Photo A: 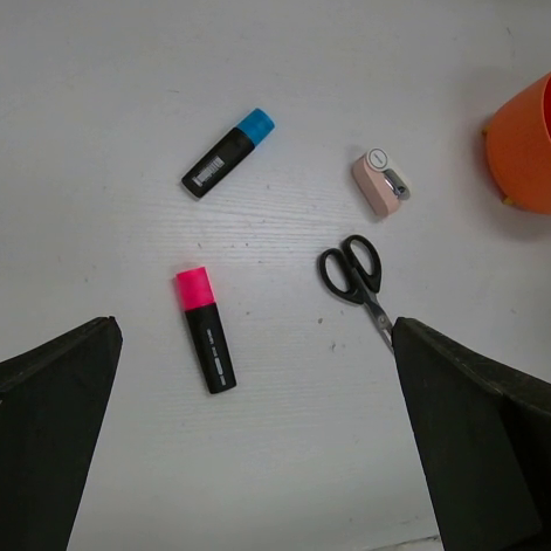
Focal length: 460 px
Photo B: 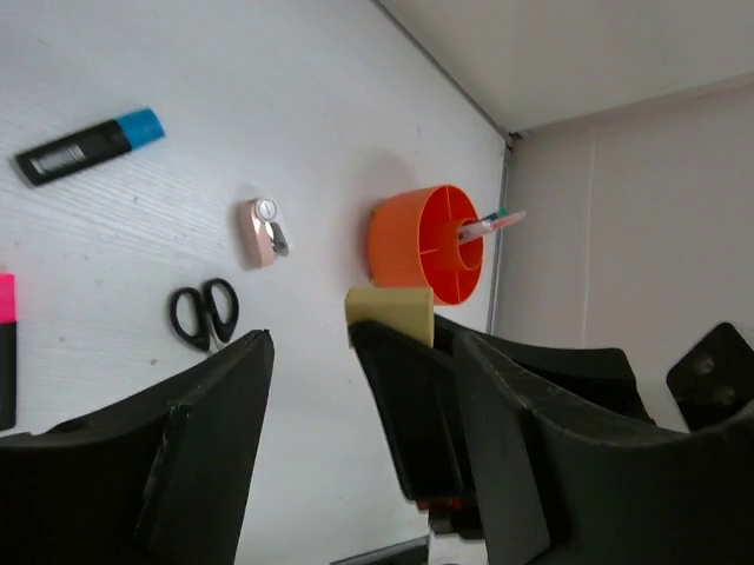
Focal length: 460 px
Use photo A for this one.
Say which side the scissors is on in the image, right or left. right
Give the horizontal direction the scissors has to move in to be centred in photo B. right
